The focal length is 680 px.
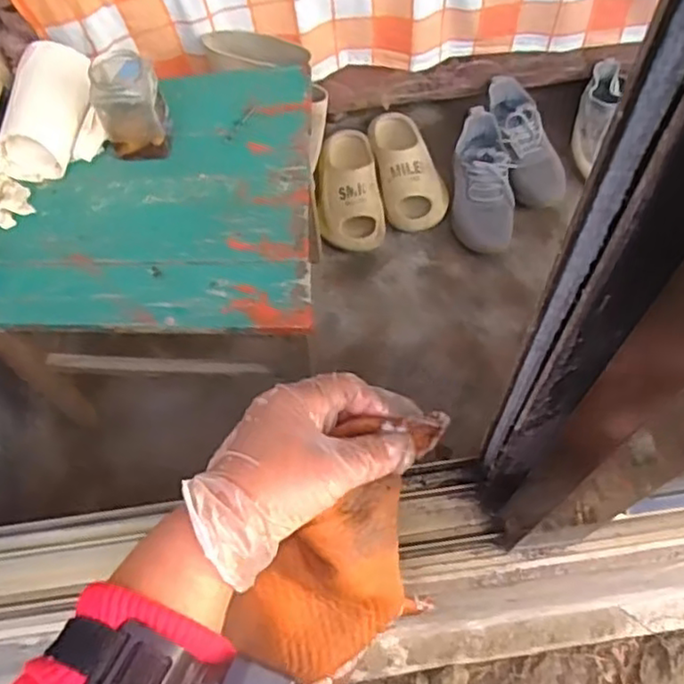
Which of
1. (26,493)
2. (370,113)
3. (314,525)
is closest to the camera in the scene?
(314,525)

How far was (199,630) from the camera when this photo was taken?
30.3 cm

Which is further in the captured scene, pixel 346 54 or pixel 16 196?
pixel 346 54

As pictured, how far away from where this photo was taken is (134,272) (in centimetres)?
77.4

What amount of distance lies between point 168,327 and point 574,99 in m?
0.788

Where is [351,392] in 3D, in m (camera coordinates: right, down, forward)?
(0.005, 0.029, 0.390)

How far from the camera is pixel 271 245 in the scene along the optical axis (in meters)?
0.773

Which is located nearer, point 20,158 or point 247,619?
point 247,619

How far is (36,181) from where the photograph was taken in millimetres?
832

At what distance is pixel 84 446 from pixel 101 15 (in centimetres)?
71.3

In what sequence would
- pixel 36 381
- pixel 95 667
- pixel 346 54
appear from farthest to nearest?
pixel 346 54 > pixel 36 381 > pixel 95 667

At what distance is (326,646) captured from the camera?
1.353 ft

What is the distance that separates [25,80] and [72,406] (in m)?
0.476

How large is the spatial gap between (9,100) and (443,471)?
699mm

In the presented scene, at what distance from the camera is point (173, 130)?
2.831ft

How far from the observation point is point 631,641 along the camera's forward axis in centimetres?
107.9

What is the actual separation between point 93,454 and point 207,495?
0.904 meters

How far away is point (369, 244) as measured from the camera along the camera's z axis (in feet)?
4.110

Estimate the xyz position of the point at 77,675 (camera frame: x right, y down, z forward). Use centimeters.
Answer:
(-11.1, 14.0, 28.3)

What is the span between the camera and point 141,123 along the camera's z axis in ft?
2.657

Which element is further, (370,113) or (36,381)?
(370,113)

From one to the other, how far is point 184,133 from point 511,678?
3.125ft

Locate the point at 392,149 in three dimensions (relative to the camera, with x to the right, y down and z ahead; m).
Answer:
(0.099, -0.381, 1.335)
